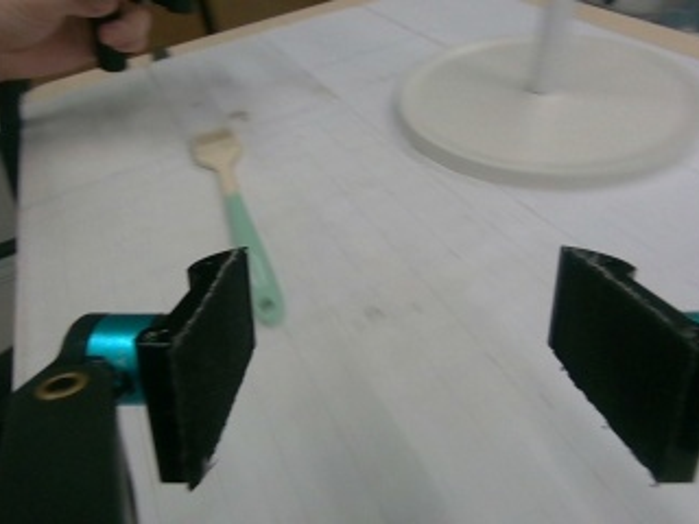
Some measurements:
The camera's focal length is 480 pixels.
Between pixel (577, 455) and pixel (33, 55), the greater distance from the camera belongs to pixel (33, 55).
Between pixel (468, 184) and pixel (167, 73), the greater distance from the camera belongs to pixel (167, 73).
distance from pixel (33, 55) to pixel (167, 73) is roughly 144 mm
Between pixel (658, 387) and pixel (569, 437), the one lying at greater depth is pixel (569, 437).
Pixel (673, 498) appears at a camera distance of 154 mm.
Going straight from pixel (569, 437) to pixel (658, 387) covers 108 mm.
